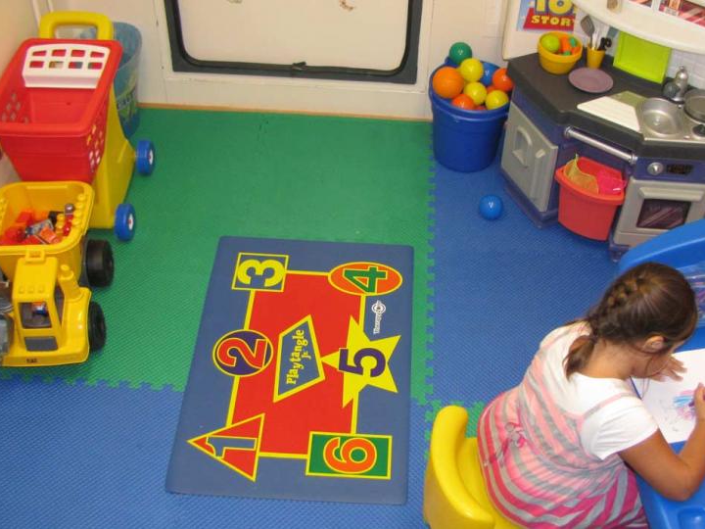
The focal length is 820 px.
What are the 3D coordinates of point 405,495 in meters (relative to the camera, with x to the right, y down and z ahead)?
(0.17, 0.72, 2.55)

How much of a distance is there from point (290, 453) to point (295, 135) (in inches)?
72.7

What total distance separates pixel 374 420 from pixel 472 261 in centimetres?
91

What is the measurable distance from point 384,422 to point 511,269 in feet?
3.07

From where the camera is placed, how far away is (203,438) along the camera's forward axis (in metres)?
2.71

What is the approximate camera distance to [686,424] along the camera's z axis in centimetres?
184

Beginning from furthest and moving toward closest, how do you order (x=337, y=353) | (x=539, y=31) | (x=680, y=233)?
(x=539, y=31) → (x=337, y=353) → (x=680, y=233)

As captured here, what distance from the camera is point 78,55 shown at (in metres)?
3.27

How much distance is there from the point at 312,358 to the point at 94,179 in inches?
44.3

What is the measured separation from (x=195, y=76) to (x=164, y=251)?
1090mm

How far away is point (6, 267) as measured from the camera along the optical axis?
2918 millimetres

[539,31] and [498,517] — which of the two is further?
[539,31]

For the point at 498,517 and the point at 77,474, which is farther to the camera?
the point at 77,474

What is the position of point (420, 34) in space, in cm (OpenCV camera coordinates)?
(32, -108, 384)

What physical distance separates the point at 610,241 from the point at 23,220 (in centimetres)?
226

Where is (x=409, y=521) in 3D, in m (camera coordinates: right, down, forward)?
(0.17, 0.78, 2.48)

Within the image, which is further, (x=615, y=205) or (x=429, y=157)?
(x=429, y=157)

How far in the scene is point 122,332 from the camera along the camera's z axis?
10.1 feet

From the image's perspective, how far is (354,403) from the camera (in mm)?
2808

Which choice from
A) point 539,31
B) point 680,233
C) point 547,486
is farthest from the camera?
point 539,31

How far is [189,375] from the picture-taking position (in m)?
2.91

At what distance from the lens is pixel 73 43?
10.8ft

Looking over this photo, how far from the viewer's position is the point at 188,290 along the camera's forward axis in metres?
3.23
